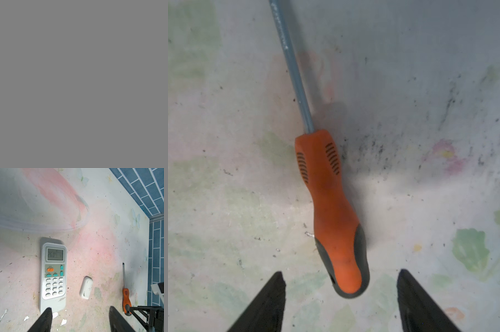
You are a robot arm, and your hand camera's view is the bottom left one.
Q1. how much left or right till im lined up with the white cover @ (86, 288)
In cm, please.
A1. 2 centimetres right

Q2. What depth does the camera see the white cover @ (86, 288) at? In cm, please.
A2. 25 centimetres

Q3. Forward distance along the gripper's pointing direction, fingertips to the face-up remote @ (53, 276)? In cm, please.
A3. 9 centimetres

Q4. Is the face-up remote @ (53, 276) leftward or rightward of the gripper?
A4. left

